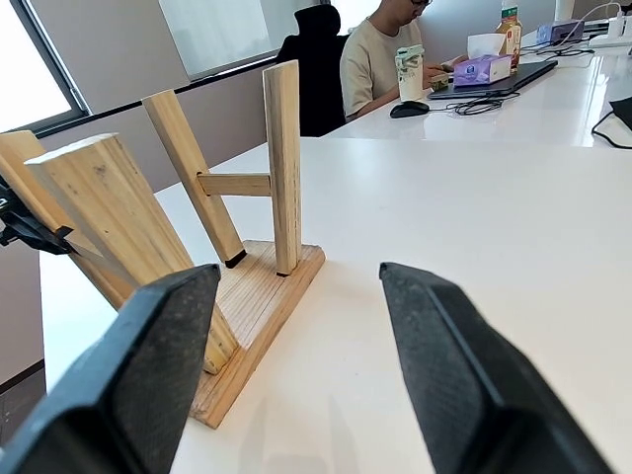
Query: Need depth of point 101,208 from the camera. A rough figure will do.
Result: roughly 159 millimetres
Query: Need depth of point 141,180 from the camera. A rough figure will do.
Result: roughly 175 millimetres
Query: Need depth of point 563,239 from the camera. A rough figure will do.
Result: roughly 318 millimetres
